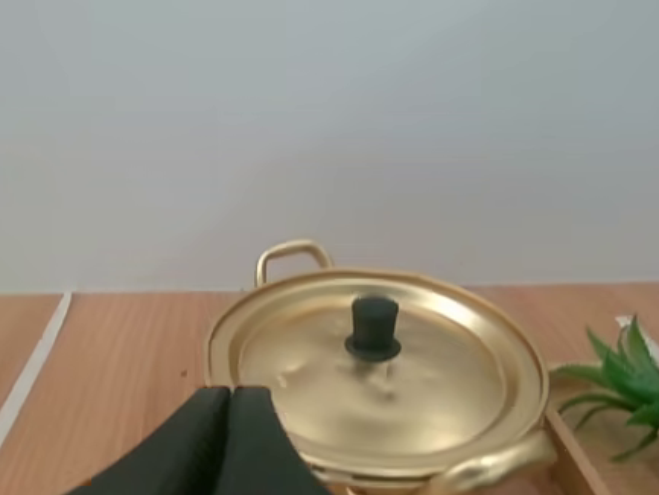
> What depth would a depth sensor at the camera report for the point at [384, 229]?
Roughly 493 millimetres.
> Which is further off, the point at [603, 22] or the point at [480, 242]?
The point at [480, 242] is further away.
> The point at [160, 121] vs the point at [507, 274]: is the first one nearer the camera?
Yes.
> Under 1000 millimetres from the camera, the point at [538, 262]?
Yes.
> How far off is the point at [286, 189] from whoever took this picture?
It's roughly 468 millimetres from the lens.
> I'd like to know the distance between the point at [160, 121] and the point at [538, 262].
It comes to 335 millimetres.
> Tell me how far it is between the point at [384, 229] and the point at [286, 189].
That's roughly 88 millimetres.
> How far is it from the point at [480, 242] over to the point at [507, 274]?
That's roughly 43 millimetres.
